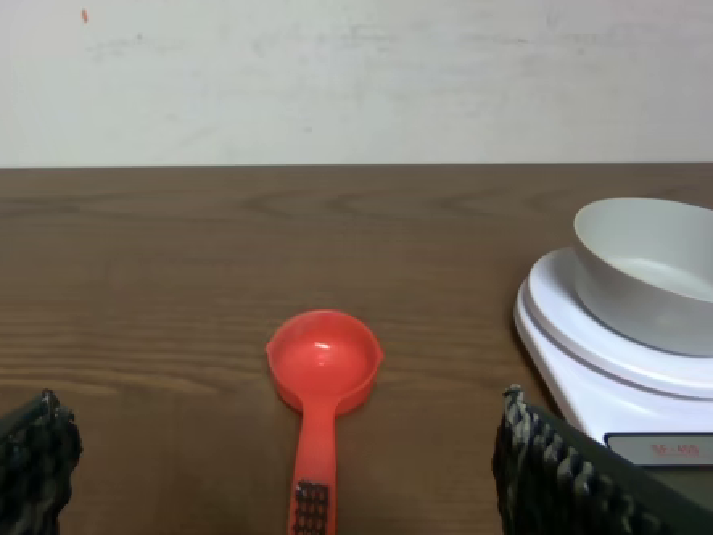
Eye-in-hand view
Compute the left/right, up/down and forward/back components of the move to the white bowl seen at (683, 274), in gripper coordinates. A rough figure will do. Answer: Move the gripper 264 mm right, 99 mm down and 234 mm forward.
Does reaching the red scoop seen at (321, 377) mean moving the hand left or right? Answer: Right, no doubt.
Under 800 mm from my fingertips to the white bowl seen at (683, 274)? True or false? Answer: True
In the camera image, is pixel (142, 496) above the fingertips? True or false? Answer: False.
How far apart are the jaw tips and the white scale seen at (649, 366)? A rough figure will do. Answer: I estimate 277 mm.
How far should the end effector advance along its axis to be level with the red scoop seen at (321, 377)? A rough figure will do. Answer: About 179 mm, forward only.
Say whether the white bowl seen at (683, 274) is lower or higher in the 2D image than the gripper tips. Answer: In the 2D image, the white bowl seen at (683, 274) appears higher than the gripper tips.
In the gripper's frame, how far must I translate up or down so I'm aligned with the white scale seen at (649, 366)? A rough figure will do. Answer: The gripper should go 113 mm down.
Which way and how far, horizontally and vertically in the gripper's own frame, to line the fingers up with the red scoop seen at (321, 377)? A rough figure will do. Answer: The alignment correction needed for the red scoop seen at (321, 377) in the gripper frame is 19 mm right and 140 mm down.
